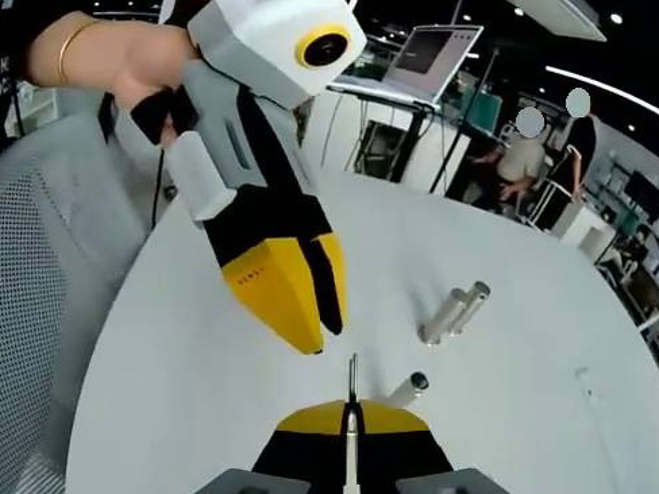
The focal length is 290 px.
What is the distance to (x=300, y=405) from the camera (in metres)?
0.186

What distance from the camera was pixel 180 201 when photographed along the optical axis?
1.142 ft

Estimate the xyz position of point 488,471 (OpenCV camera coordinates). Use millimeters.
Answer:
(135, 188, 158)

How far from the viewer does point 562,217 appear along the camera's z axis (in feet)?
8.213

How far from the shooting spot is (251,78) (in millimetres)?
118

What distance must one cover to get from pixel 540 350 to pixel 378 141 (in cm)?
252.0

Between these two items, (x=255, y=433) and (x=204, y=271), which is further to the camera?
(x=204, y=271)

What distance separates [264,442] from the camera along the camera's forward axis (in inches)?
6.19

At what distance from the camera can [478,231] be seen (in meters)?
0.521

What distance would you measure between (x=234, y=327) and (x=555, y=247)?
0.857 meters

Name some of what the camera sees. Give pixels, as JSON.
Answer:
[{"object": "thin cotter pin", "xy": [351, 377]}]

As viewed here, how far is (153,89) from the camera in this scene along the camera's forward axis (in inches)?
4.72

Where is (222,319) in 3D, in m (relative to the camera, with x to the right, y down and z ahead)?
(-0.093, 0.061, 0.229)

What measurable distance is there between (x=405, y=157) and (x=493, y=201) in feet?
5.745

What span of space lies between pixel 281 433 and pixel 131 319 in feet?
0.659

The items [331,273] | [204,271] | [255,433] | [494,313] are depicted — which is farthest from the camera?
[494,313]

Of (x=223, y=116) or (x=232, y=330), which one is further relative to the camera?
(x=232, y=330)

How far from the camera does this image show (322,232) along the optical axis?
0.456 ft
